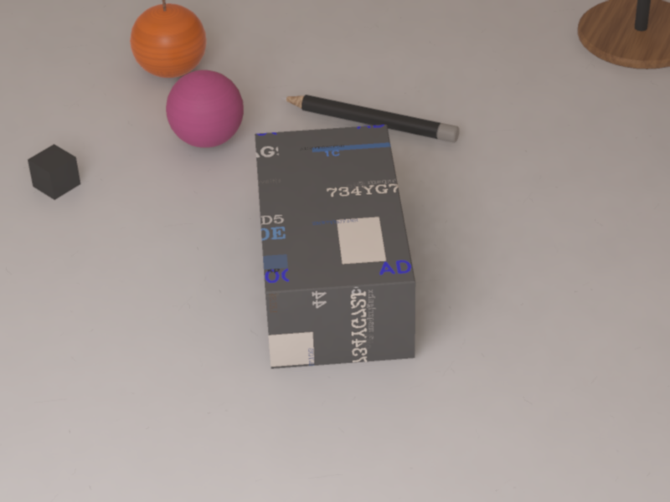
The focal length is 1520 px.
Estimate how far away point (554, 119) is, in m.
1.159
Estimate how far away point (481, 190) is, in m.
1.094
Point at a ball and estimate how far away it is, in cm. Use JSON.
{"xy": [204, 109], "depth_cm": 110.3}
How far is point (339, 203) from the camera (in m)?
0.982
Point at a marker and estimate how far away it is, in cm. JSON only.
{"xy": [375, 117], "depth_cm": 115.0}
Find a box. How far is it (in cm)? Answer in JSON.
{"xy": [334, 248], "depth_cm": 94.8}
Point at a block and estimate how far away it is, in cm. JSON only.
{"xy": [54, 171], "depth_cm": 108.6}
